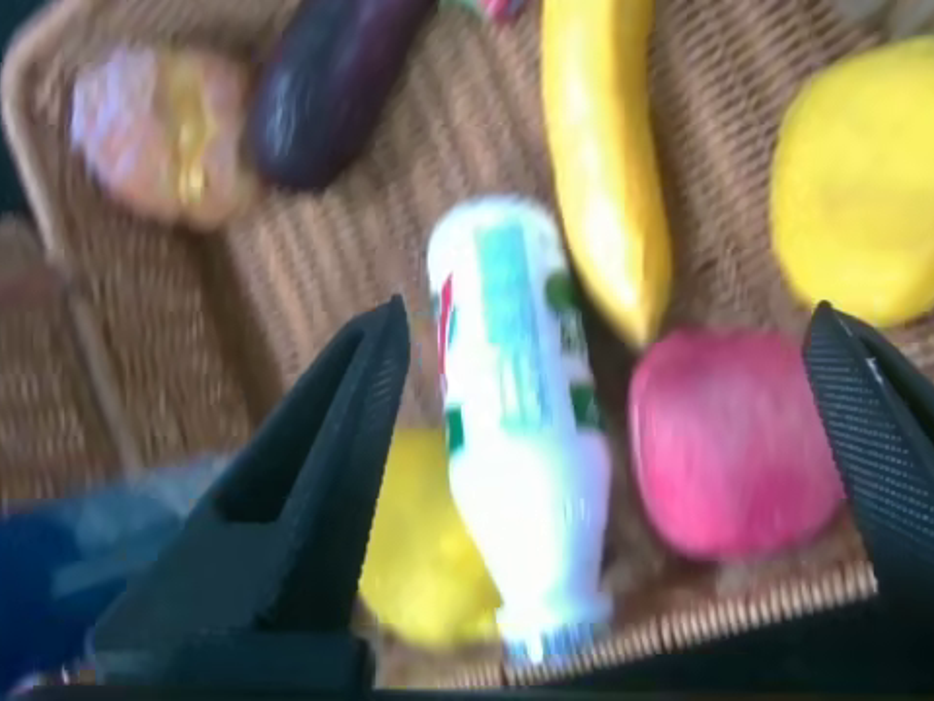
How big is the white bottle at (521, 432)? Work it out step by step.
Physical span ~ 14.7 cm
Edge pixels: (473, 200), (567, 654)
Span in the image = sqrt((567 - 473)**2 + (654 - 200)**2) = 464 px
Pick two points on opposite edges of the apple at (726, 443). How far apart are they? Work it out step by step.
Physical span ~ 6.8 cm
Edge pixels: (693, 329), (760, 555)
Span in the image = sqrt((760 - 693)**2 + (555 - 329)**2) = 236 px
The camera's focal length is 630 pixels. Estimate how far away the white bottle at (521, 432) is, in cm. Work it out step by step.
Depth = focal length * physical span / span in the image = 630 * 14.7 / 464 = 20.0 cm
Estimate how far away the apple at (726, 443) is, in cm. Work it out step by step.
Depth = focal length * physical span / span in the image = 630 * 6.8 / 236 = 18.2 cm
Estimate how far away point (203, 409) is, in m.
0.284
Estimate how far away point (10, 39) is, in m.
0.349
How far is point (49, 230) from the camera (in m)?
0.254
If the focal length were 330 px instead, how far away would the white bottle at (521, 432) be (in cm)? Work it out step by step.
Depth = focal length * physical span / span in the image = 330 * 14.7 / 464 = 10.5 cm
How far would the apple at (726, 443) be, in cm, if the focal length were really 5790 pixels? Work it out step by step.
Depth = focal length * physical span / span in the image = 5790 * 6.8 / 236 = 166.8 cm
